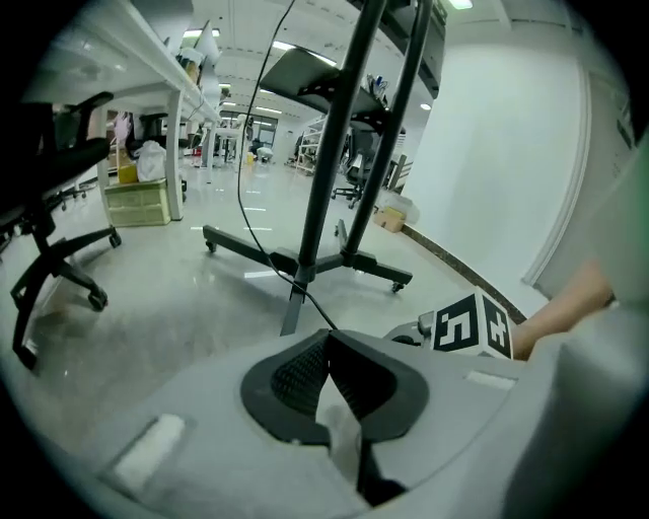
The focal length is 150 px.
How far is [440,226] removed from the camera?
1.185 metres

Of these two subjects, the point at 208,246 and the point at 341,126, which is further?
the point at 208,246

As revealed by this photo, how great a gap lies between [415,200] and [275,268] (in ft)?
5.067

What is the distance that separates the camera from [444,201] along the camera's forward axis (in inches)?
44.29

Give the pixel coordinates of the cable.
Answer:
(239,183)

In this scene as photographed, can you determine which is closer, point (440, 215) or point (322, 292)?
point (322, 292)

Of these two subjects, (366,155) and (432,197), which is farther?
(366,155)

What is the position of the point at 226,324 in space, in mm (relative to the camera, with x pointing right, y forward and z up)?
(-254, 339, -177)

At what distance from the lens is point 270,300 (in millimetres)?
449

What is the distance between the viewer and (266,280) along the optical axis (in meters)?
0.514

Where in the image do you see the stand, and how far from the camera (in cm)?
(346, 131), 27.0 cm

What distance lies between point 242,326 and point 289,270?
0.679ft

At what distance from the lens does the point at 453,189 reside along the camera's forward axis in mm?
1036

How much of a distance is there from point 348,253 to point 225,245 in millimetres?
443

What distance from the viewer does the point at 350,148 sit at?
170.7cm

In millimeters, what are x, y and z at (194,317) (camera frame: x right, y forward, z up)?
(-346, 317, -162)

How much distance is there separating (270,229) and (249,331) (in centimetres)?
63.1

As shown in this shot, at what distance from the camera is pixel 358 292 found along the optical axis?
1.916ft

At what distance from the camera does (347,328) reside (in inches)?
17.13
